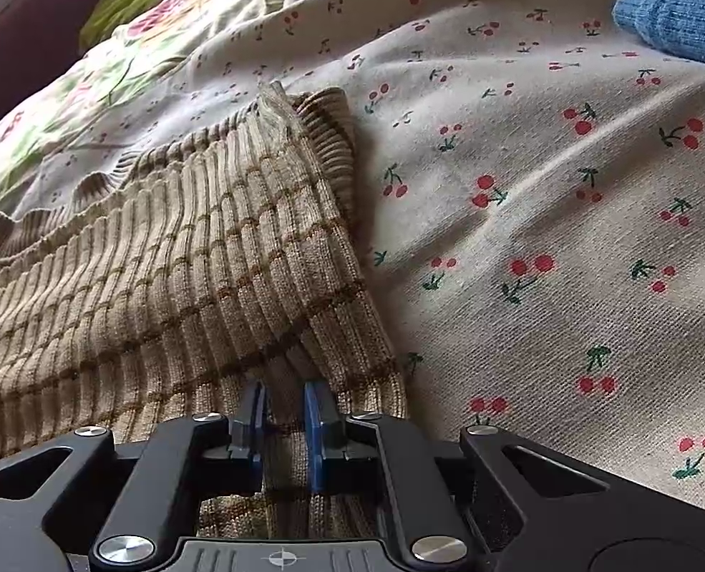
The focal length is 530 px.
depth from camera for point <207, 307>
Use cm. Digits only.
18.9
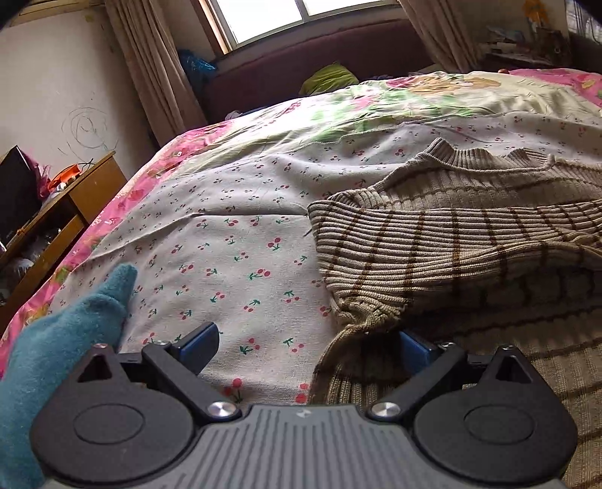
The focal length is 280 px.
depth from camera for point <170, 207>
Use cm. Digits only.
39.5
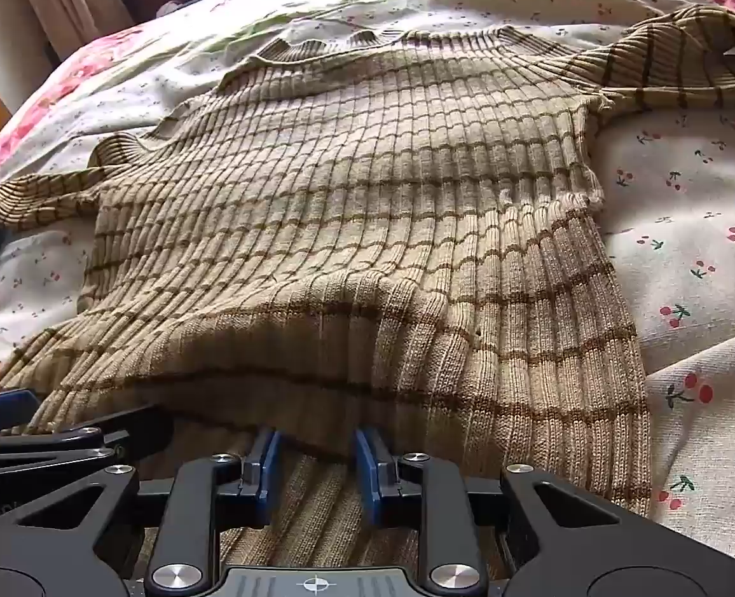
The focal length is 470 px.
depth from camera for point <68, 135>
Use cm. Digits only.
52.5
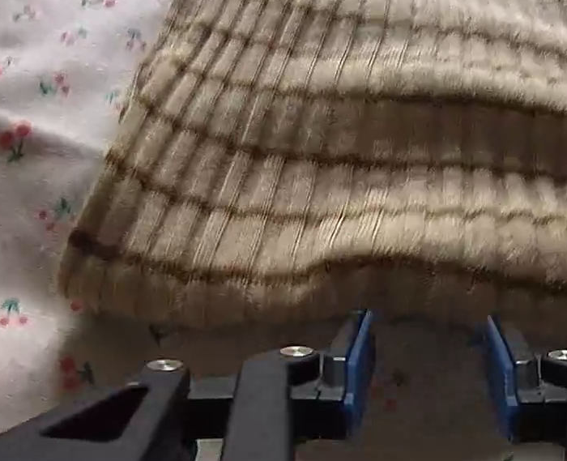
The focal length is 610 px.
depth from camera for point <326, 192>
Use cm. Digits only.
20.7
